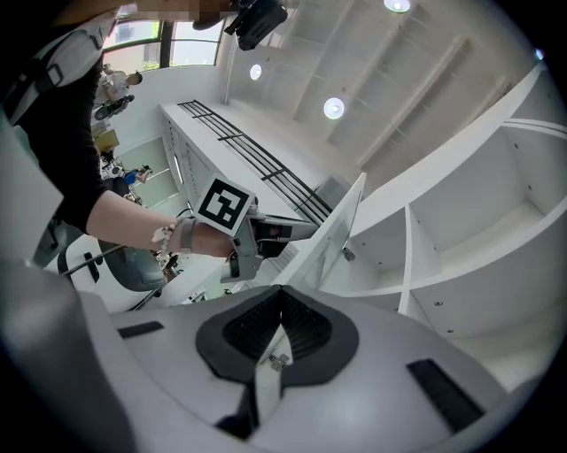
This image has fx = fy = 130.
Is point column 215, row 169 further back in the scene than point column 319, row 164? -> no
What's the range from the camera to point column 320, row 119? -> approx. 3.21 m
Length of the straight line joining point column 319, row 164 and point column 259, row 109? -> approx. 2.88 m
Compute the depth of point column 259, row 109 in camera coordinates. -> approx. 3.70 m
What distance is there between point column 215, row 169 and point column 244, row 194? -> approx. 2.41 m
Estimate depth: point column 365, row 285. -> approx. 0.48 m
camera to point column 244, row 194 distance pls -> approx. 0.17 m
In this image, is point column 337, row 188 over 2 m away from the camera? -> yes
